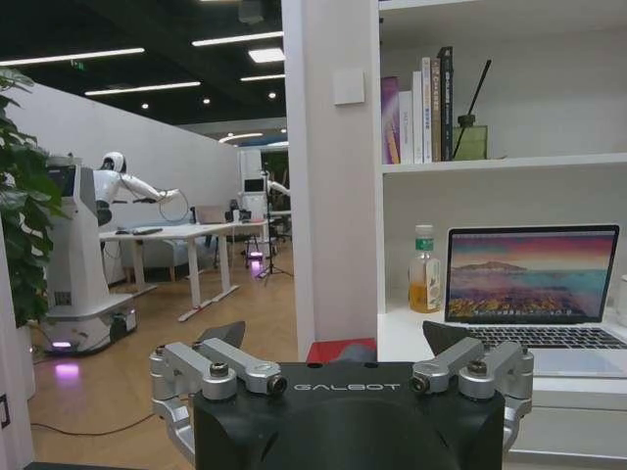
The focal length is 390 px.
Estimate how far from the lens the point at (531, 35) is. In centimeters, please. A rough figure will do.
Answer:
98
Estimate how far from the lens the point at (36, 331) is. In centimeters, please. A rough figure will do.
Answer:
294
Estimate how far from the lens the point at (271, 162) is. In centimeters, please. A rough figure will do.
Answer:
615
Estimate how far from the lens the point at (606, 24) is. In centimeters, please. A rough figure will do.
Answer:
93
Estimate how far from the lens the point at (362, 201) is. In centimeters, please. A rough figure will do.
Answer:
112
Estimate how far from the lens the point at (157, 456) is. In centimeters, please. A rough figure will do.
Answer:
155
